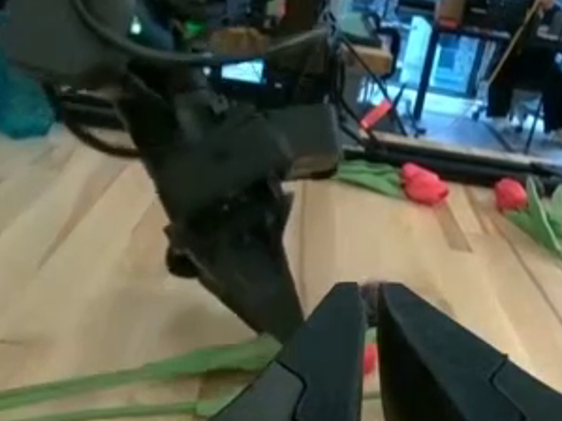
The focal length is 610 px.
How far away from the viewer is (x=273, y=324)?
30.6 centimetres

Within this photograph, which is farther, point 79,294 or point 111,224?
point 111,224

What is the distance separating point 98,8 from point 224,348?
21.0cm

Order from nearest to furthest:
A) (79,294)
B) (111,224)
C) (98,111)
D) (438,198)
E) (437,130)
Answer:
(79,294) → (111,224) → (438,198) → (98,111) → (437,130)

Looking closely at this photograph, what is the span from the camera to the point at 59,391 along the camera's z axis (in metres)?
0.332

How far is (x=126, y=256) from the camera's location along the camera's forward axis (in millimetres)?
478

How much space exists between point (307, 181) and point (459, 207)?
17.2 cm

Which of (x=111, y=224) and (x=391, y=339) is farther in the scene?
(x=111, y=224)

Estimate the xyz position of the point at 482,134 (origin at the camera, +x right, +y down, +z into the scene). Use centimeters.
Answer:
(118.0, -44.5, 351.4)

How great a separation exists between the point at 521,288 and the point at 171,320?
29.4cm

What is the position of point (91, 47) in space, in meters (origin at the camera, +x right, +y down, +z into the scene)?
(-0.083, -0.071, 0.275)

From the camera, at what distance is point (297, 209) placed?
60.4 cm

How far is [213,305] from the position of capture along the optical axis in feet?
1.401

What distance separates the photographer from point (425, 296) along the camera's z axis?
1.561 feet

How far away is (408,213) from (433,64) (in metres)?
3.187

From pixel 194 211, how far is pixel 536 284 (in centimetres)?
35.3

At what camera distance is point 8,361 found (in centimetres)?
35.1

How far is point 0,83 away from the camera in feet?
2.168

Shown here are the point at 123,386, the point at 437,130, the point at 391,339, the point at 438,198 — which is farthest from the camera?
the point at 437,130

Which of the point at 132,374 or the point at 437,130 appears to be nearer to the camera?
the point at 132,374

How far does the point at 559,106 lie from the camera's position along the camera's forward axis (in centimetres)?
354.5

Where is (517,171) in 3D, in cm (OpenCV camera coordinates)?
(30.9, -5.0, 77.7)

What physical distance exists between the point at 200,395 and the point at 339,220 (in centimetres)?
28.4
